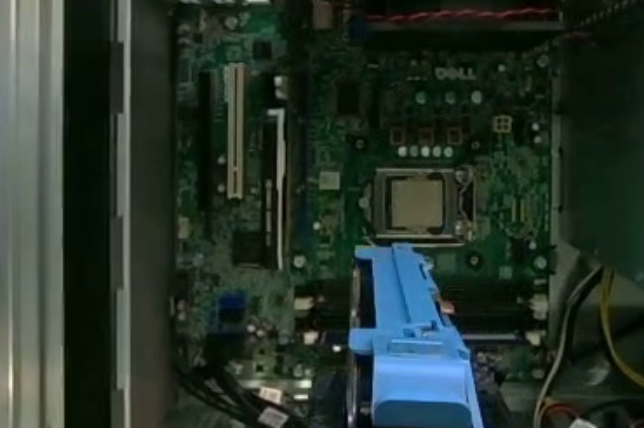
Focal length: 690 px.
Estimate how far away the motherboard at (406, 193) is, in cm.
44.9
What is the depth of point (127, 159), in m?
0.297
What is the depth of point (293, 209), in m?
0.400
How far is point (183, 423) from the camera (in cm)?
42.8
